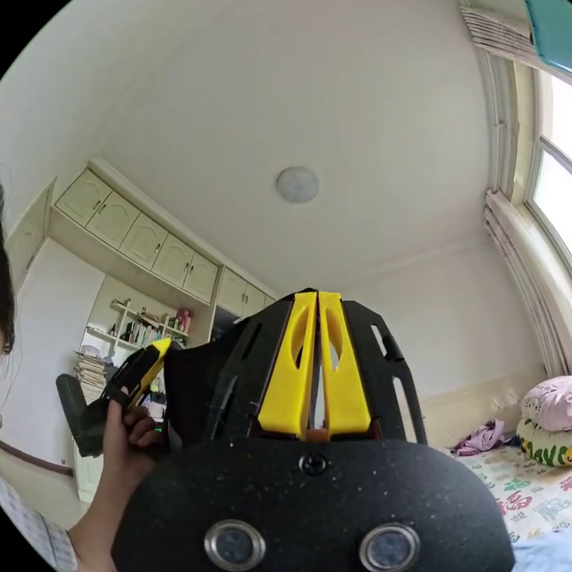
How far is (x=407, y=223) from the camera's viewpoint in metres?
2.693

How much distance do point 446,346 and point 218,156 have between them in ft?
11.961

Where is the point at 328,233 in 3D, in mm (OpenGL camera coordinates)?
(590, 745, -2958)

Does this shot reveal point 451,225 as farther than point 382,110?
Yes

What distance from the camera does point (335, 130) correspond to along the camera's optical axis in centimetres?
182.9

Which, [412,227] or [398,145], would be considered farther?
[412,227]

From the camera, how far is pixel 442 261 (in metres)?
2.919

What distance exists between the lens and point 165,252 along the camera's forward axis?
8.767ft

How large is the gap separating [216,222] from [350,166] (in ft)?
6.036

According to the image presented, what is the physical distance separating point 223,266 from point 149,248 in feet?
3.878

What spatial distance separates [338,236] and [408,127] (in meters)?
1.704

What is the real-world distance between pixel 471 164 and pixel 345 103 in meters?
1.705

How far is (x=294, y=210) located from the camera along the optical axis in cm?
269.2

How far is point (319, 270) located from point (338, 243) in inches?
26.18

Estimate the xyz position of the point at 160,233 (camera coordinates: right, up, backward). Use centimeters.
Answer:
(-169.5, 70.7, -266.8)

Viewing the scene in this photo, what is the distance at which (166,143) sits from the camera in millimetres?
1917

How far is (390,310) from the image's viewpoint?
120.88 inches

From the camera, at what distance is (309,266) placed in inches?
139.63

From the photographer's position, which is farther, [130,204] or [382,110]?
[130,204]

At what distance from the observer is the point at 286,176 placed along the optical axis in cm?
229.7

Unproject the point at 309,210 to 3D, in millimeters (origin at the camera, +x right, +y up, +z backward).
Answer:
(288, 958, -2678)
